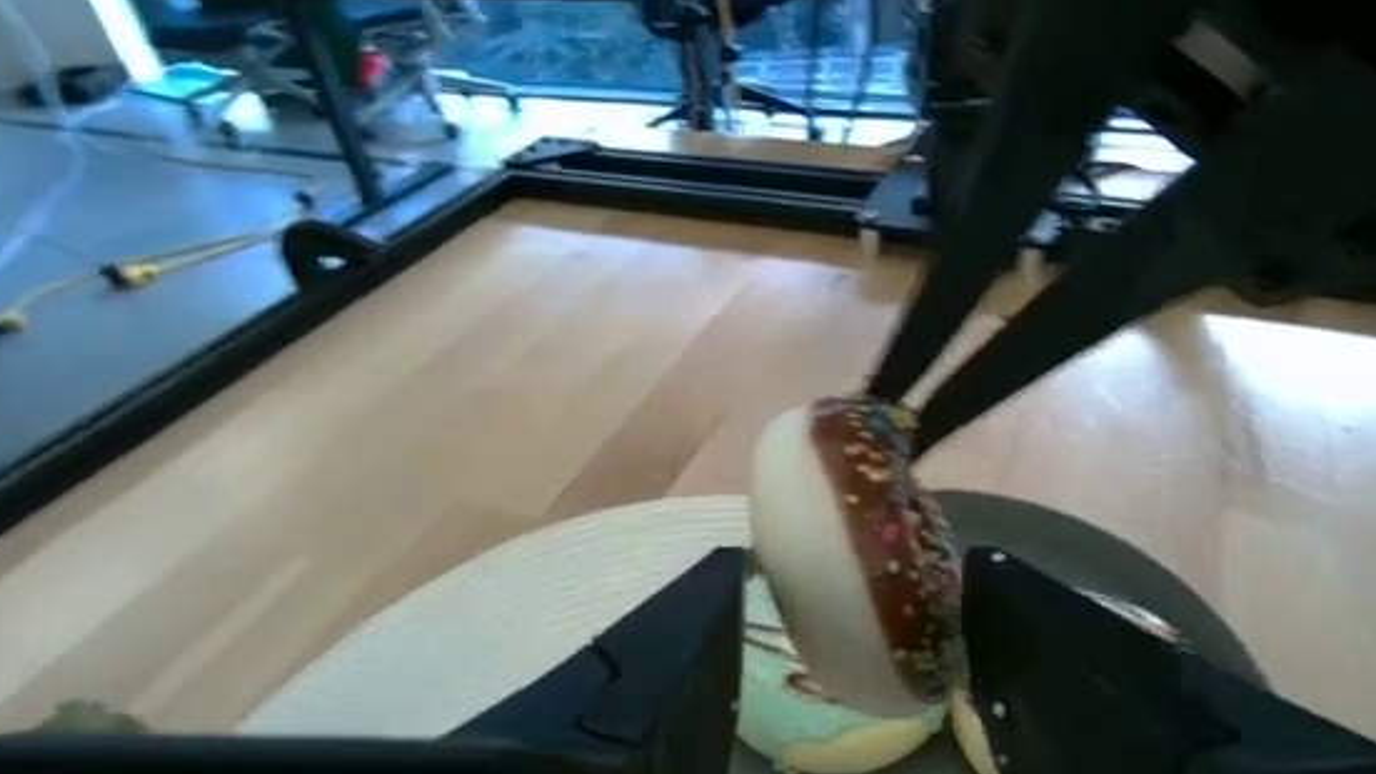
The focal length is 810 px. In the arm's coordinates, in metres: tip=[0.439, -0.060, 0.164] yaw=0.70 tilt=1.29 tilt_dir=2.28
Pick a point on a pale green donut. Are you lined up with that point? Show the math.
Pale green donut: at (822, 727)
Where the gripper would land if lowered vertically: (843, 595)
Error right in the picture ≈ 0.004 m
Error up in the picture ≈ 0.070 m (measured in the arm's xy plane; from this camera angle, the point appears below the landing spot)
Picture right, in the arm's axes = (cos(yaw), sin(yaw)) = (cos(0.70), sin(0.70)) = (0.765, 0.644)
Picture up, in the arm's axes = (-sin(yaw), cos(yaw)) = (-0.644, 0.765)
Move = error right · picture right + error up · picture up = 0.004 · (0.765, 0.644) + 0.070 · (-0.644, 0.765) = (-0.042, 0.056) m
Target = tip + move = (0.439, -0.060) + (-0.042, 0.056) = (0.397, -0.004) m
Distance to move = √((-0.042)² + 0.056²) = 0.070 m
Lined up (within 0.02 m)? 0.070 ≥ 0.02, so no
